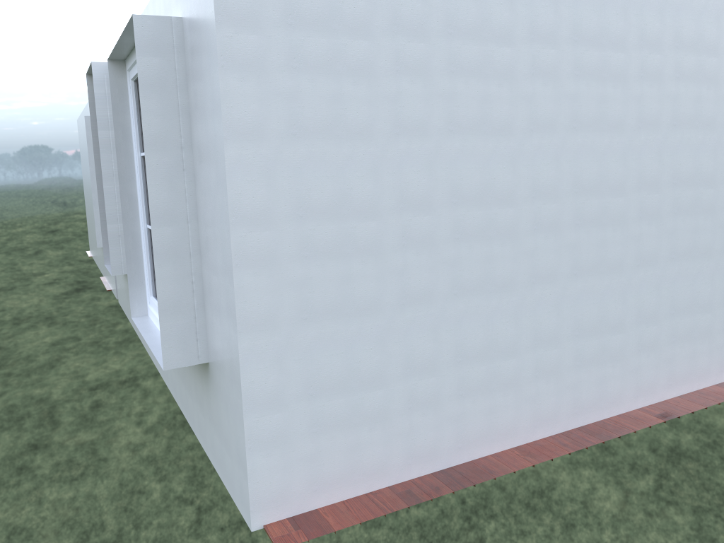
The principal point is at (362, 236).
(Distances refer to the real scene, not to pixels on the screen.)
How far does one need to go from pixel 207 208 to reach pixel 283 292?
0.65 meters

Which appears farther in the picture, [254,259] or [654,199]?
[654,199]

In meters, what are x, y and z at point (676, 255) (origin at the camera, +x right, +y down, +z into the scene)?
(2.25, 0.14, 4.48)

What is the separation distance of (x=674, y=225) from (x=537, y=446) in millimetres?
1854

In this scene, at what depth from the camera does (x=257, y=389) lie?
3.13m

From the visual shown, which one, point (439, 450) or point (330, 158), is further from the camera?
point (439, 450)

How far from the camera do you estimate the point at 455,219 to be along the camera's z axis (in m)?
3.58

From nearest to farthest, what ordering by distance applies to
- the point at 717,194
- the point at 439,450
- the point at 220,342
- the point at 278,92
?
the point at 278,92 < the point at 220,342 < the point at 439,450 < the point at 717,194

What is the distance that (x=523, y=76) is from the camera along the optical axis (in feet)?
12.2

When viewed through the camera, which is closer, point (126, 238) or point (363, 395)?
point (363, 395)

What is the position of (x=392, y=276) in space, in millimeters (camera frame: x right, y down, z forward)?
(164, 217, 3425)

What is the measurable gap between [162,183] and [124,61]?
175 cm

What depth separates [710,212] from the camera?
460cm

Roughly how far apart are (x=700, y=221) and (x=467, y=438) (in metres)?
2.39

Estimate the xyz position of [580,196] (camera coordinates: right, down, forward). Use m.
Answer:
(1.40, -0.26, 4.00)

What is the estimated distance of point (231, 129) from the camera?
296 centimetres

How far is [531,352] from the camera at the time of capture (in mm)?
3931

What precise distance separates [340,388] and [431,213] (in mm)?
1078

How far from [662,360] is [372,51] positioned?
10.1 ft

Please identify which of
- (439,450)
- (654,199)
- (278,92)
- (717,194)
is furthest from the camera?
(717,194)

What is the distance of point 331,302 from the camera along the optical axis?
327 cm

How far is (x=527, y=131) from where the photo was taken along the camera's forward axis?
376 cm

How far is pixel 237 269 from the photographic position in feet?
9.94
